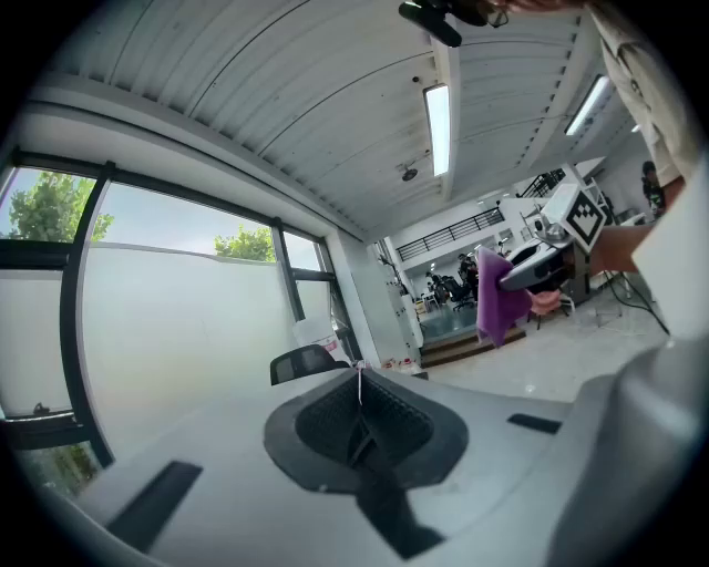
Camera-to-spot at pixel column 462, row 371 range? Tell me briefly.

Roughly 1.98 m.

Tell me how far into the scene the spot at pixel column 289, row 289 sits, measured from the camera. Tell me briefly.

Its depth is about 1.70 m.

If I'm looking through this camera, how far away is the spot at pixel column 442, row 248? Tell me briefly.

I'd say 6.81 m.

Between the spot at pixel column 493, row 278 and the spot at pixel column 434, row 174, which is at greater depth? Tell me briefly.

The spot at pixel column 434, row 174.

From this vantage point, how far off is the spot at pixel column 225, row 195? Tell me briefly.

Its depth is about 1.24 m.

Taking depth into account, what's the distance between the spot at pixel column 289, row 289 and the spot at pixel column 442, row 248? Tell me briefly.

It comes to 7.00 m.

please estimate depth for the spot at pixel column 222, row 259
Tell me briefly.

Looks like 1.19 m.

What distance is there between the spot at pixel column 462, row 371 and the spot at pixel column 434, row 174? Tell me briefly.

~2.71 m

